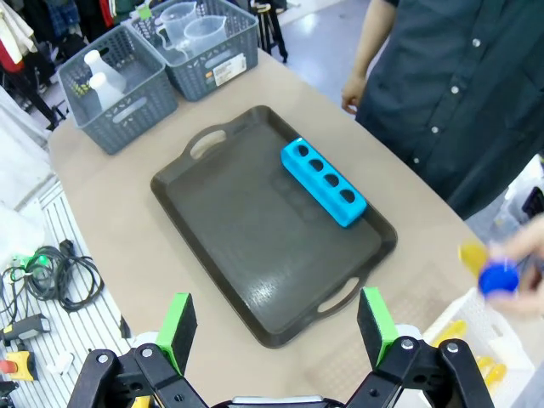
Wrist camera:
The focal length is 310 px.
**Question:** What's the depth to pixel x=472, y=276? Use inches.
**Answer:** 19

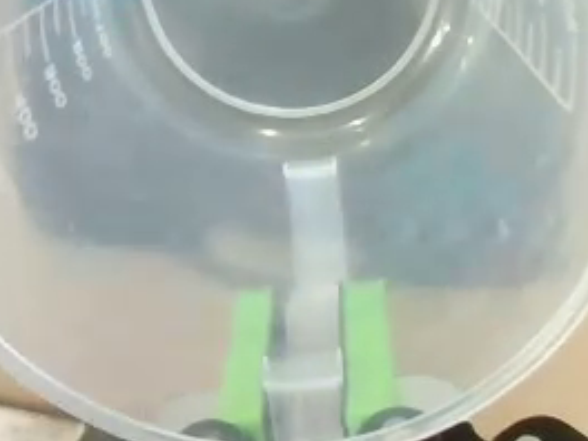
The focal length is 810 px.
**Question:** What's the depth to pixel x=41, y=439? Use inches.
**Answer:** 18

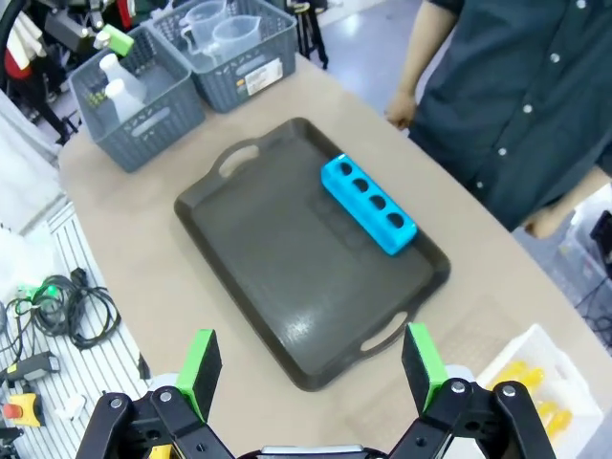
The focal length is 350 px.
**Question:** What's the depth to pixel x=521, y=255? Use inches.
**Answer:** 20

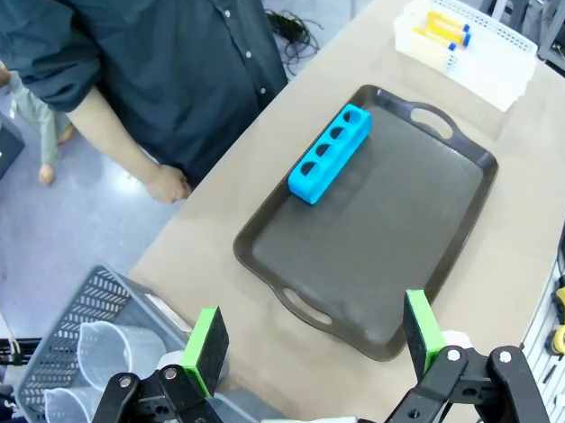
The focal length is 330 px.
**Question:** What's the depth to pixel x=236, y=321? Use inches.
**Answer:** 18

